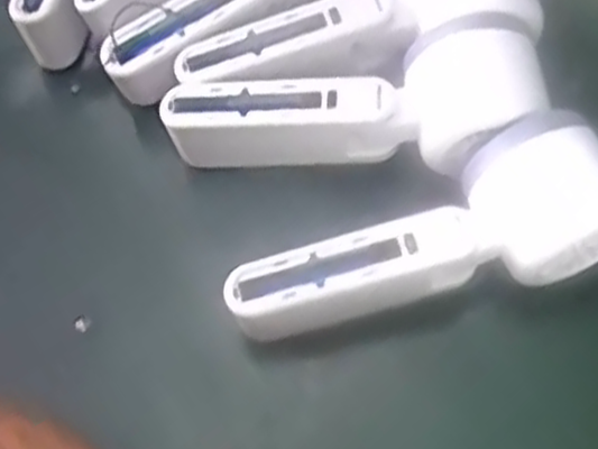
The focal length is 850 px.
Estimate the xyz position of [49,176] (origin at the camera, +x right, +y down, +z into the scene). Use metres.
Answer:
(-0.127, -0.024, 0.433)

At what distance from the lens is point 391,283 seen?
0.34 meters

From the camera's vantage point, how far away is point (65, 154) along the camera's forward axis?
1.398 ft

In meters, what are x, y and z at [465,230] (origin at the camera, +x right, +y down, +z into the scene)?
(0.065, 0.002, 0.333)

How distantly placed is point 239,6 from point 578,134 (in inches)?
6.29

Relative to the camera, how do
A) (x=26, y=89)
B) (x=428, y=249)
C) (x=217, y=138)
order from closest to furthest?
1. (x=428, y=249)
2. (x=217, y=138)
3. (x=26, y=89)

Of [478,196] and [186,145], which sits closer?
[478,196]

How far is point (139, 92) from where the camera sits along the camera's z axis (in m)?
0.39

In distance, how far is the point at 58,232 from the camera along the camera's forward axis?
0.45m

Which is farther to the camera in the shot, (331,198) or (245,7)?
(331,198)

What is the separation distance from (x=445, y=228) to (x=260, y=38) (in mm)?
123

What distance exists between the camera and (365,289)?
1.096ft

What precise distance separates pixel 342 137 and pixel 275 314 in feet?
0.28

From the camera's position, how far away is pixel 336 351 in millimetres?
354

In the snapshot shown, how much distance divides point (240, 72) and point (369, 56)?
63 mm

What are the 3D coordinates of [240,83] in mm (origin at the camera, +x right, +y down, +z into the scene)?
(-26, -62, 373)

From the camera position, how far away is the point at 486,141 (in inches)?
13.75

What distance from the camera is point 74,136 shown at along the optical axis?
1.385 ft

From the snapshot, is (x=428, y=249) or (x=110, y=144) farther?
(x=110, y=144)

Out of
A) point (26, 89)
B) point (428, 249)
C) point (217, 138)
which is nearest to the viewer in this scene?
point (428, 249)

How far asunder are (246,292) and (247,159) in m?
0.08

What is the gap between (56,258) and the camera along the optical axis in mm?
453
